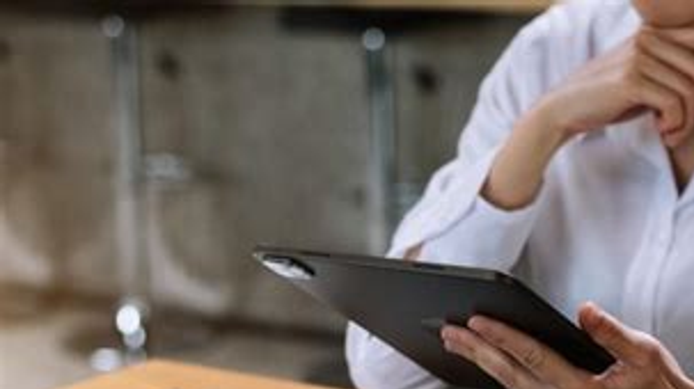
Of pixel (688, 156) and the black tablet @ (429, 307), the one nearer the lens is the black tablet @ (429, 307).
Of pixel (539, 168) and pixel (477, 330), the one nearer the lens is pixel (477, 330).
From pixel (463, 218) to the black tablet @ (429, 307) it is thirty-nine centimetres.
The camera depth at pixel (463, 218) is two hundred twenty-four centimetres.
Measured in 3D, the distance from pixel (688, 156) to pixel (477, 330) is forty-six centimetres.
